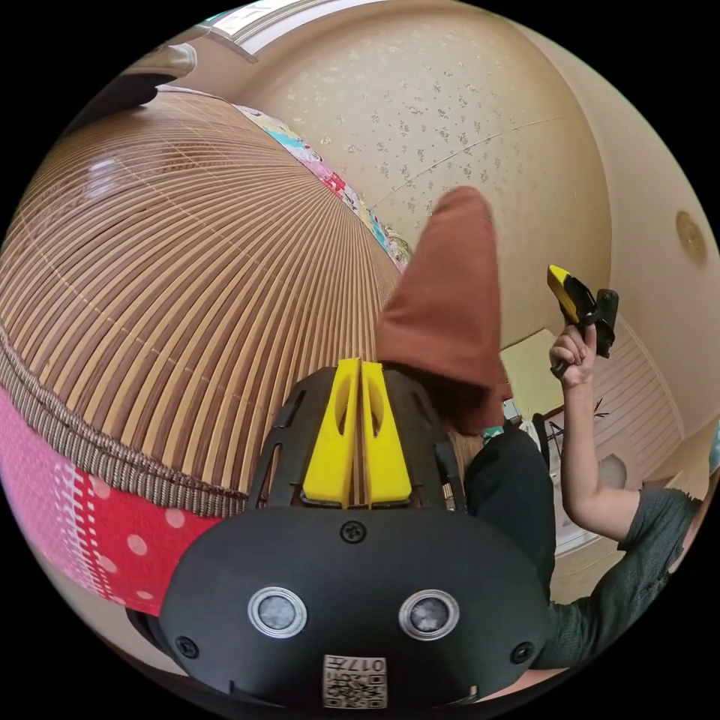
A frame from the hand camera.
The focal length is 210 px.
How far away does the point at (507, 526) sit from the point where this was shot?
Maybe 22.3 cm.

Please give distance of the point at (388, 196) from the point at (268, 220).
Close to 151.5 cm.

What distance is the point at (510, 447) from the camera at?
The camera is 30.5 cm from the point at (510, 447).

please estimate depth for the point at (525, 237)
I'd estimate 130.4 cm.

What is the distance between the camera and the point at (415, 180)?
110.2 cm or so.

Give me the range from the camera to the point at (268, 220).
That's 17.4 cm.

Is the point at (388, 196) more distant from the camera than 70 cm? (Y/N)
Y

